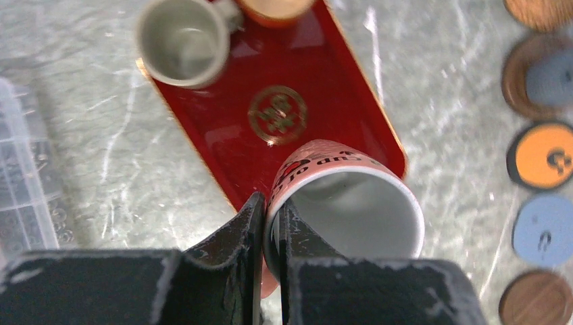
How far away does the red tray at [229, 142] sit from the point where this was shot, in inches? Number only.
11.0
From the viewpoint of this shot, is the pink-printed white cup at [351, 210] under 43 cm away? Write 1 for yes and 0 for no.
1
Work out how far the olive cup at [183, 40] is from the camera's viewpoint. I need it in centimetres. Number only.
25.1
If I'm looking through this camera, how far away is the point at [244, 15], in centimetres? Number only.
26.2
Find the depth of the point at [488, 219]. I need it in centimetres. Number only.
32.2
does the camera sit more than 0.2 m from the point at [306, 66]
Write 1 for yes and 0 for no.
1
